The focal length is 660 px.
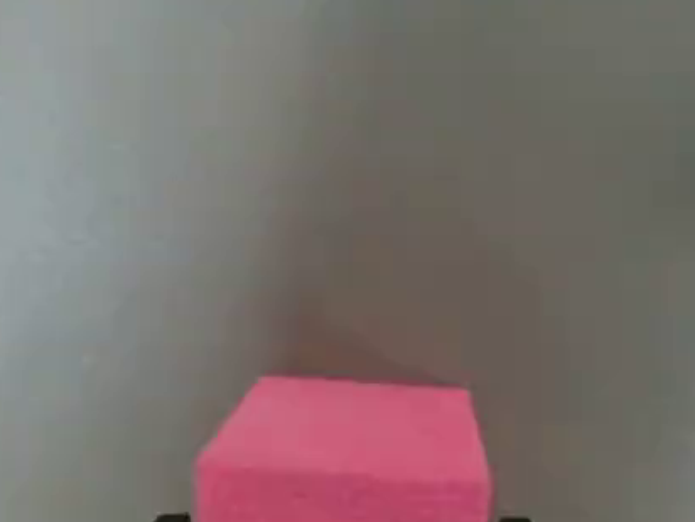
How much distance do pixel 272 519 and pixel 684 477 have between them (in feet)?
0.406

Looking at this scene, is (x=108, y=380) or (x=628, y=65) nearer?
(x=628, y=65)

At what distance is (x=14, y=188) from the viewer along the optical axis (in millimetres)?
185

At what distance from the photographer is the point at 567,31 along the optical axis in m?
0.165

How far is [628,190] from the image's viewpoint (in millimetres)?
168

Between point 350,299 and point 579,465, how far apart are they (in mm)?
80

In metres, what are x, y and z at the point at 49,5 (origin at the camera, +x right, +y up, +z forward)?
(-0.076, 0.065, 0.178)

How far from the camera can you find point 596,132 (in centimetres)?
16.7

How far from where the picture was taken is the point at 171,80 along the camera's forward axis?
0.580 feet

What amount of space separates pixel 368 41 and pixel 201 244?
6.8 cm

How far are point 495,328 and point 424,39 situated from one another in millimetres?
77

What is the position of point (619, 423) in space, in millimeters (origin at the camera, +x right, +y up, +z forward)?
(76, -45, 175)

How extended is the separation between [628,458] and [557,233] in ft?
0.220

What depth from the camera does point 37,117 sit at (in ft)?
0.596

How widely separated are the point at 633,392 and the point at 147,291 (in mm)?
137

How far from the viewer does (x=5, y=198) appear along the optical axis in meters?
0.185

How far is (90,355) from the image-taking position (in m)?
0.188

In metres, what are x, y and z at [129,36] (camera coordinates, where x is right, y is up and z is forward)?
(-0.056, 0.057, 0.177)

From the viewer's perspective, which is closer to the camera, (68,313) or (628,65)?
(628,65)

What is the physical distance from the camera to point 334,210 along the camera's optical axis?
0.176 m
